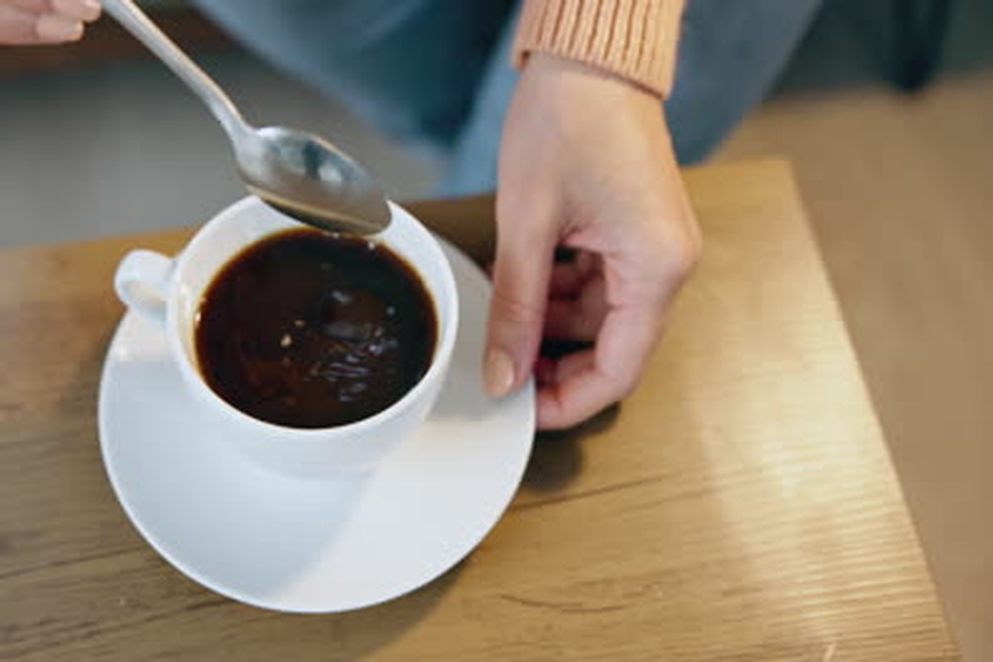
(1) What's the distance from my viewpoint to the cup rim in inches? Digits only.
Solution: 18.7
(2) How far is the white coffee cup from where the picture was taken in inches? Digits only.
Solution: 18.7
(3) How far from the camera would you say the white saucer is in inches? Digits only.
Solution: 20.0
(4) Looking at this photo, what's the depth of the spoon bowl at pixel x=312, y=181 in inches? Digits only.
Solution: 20.5
